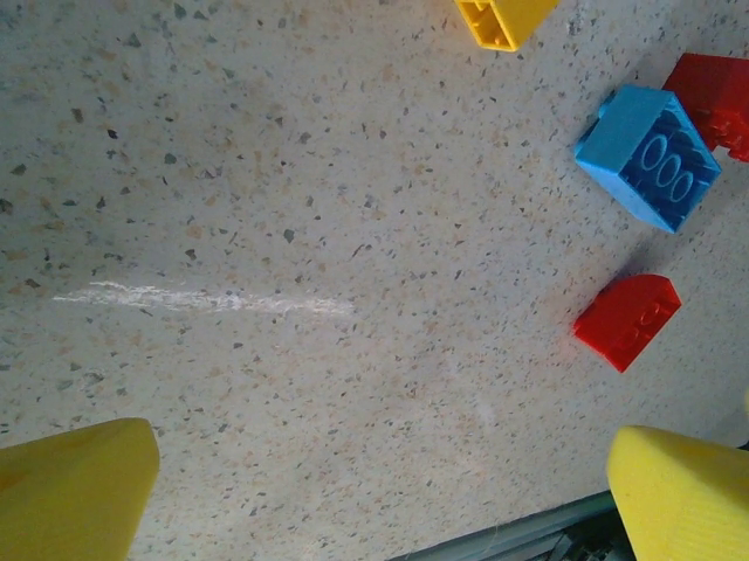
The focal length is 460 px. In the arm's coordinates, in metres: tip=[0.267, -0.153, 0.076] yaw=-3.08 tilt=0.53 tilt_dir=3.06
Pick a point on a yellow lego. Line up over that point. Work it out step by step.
Yellow lego: at (500, 23)
Spot straight below the gripper: (274, 293)
Offset right in the picture ≈ 0.065 m
Offset up in the picture ≈ 0.074 m
Picture right, in the arm's axes = (cos(yaw), sin(yaw)) = (cos(-3.08), sin(-3.08)) = (-0.998, -0.062)
Picture up, in the arm's axes = (-sin(yaw), cos(yaw)) = (0.062, -0.998)
Move = offset right × picture right + offset up × picture up = 0.065 × (-0.998, -0.062) + 0.074 × (0.062, -0.998) = (-0.060, -0.078) m
Target = tip + move = (0.267, -0.153) + (-0.060, -0.078) = (0.207, -0.231) m
Distance to move = √((-0.060)² + (-0.078)²) = 0.098 m
Lined up already (within 0.02 m)? 0.098 ≥ 0.02, so no
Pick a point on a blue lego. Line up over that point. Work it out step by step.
Blue lego: at (644, 149)
Spot straight below the gripper: (274, 293)
Offset right in the picture ≈ 0.131 m
Offset up in the picture ≈ 0.034 m
Picture right, in the arm's axes = (cos(yaw), sin(yaw)) = (cos(-3.08), sin(-3.08)) = (-0.998, -0.062)
Picture up, in the arm's axes = (-sin(yaw), cos(yaw)) = (0.062, -0.998)
Move = offset right × picture right + offset up × picture up = 0.131 × (-0.998, -0.062) + 0.034 × (0.062, -0.998) = (-0.129, -0.042) m
Target = tip + move = (0.267, -0.153) + (-0.129, -0.042) = (0.138, -0.195) m
Distance to move = √((-0.129)² + (-0.042)²) = 0.136 m
Lined up already (within 0.02 m)? 0.136 ≥ 0.02, so no
